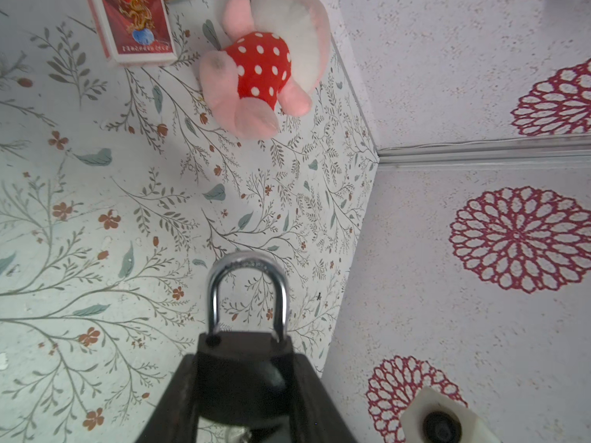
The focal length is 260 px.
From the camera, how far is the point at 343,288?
0.642m

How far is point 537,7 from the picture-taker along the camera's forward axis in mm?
446

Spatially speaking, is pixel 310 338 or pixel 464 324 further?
pixel 464 324

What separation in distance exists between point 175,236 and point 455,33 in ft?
1.801

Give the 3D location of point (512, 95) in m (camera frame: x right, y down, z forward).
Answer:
(0.391, -0.219, 0.573)

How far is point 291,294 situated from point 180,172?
0.286 meters

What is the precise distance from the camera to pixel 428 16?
1.575 ft

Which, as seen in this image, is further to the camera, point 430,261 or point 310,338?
point 430,261

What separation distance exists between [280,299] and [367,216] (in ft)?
2.266

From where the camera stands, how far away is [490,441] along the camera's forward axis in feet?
0.491

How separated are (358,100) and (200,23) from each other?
46.3 cm

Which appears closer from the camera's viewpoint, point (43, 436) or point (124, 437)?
point (43, 436)

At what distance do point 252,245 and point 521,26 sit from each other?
513mm

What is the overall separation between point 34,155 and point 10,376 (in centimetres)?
15.3

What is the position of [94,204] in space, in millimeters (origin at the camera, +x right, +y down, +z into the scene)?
(-167, -13, 191)

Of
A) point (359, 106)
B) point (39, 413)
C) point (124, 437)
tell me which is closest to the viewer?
point (39, 413)

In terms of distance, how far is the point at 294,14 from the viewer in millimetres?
276

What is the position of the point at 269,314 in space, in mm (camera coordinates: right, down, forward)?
(-44, 137, 412)

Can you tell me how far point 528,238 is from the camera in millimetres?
603

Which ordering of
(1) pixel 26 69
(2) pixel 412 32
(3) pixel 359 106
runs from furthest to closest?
1. (3) pixel 359 106
2. (2) pixel 412 32
3. (1) pixel 26 69

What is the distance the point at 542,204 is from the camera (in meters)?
0.617

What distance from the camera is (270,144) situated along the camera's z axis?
0.373 m

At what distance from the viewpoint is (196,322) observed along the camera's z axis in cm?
29.3
